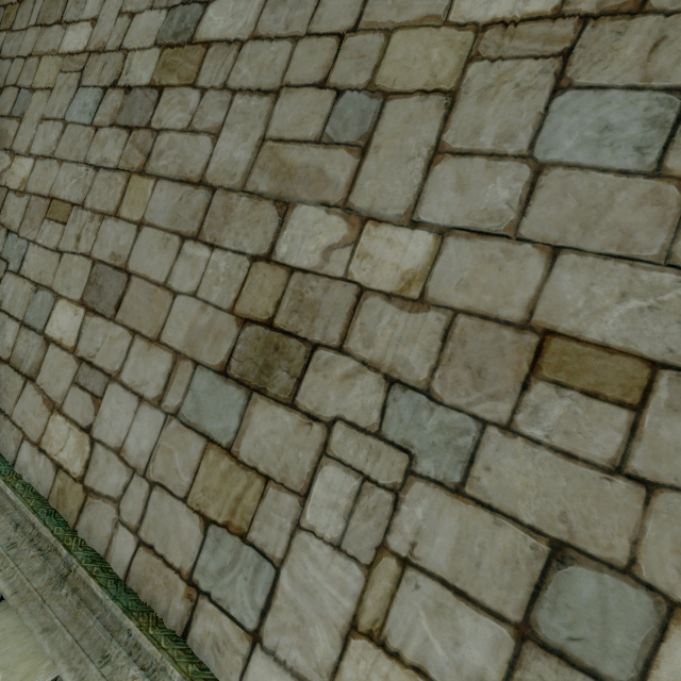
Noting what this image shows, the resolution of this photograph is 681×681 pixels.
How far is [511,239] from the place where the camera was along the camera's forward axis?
4.82 feet

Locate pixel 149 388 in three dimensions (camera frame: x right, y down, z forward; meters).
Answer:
(-1.21, 0.31, 2.16)

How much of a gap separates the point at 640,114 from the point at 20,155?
4834mm

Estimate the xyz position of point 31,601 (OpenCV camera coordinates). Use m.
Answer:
(-1.77, 1.49, 1.95)

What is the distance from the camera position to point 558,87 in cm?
149

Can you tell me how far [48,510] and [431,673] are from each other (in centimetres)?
256

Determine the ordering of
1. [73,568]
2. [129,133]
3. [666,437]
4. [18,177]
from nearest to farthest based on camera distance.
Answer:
[666,437] < [73,568] < [129,133] < [18,177]

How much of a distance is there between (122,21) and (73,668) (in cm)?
465

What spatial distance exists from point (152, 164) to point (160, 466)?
6.95 ft

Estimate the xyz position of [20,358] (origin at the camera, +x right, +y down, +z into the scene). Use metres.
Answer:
(-2.62, 0.14, 2.79)

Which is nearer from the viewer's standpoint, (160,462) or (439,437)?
(439,437)

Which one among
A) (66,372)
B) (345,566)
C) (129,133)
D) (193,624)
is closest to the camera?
(345,566)

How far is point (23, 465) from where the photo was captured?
8.38 ft

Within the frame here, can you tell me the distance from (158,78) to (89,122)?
0.82 metres

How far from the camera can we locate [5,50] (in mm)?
3875

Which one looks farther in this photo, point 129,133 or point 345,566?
point 129,133

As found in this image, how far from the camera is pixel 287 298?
6.10 ft

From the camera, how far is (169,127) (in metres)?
2.49

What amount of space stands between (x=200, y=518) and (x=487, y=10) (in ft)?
9.89

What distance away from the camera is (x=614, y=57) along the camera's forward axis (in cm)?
142

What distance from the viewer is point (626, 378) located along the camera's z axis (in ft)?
4.06

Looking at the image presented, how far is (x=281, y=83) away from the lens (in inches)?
84.2

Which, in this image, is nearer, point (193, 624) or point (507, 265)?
point (507, 265)
